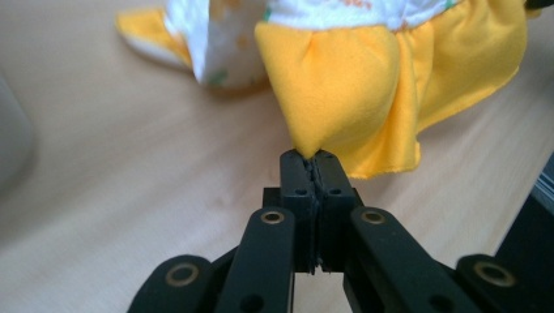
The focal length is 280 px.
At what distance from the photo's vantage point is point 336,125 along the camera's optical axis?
4.20 inches

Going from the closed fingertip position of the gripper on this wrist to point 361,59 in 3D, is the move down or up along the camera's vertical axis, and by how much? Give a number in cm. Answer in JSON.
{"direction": "up", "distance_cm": 4.6}

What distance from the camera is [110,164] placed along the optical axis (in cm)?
15.8

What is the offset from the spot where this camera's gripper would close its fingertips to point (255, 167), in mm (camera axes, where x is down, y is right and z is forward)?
(-1, -23, 62)

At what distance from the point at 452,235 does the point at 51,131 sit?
25.1cm

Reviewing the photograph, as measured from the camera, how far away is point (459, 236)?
0.597 ft

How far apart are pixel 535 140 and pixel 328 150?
0.23 m

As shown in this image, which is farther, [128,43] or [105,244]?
[128,43]

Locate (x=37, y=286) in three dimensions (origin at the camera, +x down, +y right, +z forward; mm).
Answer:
(58, -107, 126)

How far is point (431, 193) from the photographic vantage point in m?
0.19

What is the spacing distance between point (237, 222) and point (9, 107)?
127 millimetres

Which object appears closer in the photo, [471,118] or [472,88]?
[472,88]

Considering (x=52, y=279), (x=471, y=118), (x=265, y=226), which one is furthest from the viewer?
(x=471, y=118)

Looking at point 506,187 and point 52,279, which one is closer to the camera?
point 52,279

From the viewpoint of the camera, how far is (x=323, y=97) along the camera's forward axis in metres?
0.11

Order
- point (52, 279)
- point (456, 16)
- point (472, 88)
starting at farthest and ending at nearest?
point (472, 88)
point (456, 16)
point (52, 279)

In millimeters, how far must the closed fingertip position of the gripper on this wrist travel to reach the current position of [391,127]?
55

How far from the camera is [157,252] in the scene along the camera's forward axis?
0.14 metres

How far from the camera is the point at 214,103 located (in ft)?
0.63

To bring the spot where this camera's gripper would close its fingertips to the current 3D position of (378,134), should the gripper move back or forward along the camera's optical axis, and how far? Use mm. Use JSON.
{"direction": "forward", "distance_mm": 27}

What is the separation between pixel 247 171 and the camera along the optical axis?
173 mm

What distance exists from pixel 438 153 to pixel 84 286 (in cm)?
23.4

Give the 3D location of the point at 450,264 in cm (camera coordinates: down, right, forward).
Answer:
(6.6, 10.7, 17.3)

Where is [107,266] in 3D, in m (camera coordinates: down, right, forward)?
(0.053, -0.081, 0.135)

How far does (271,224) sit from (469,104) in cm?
18.7

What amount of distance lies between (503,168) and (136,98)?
27.2 cm

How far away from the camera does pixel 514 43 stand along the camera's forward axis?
0.17 metres
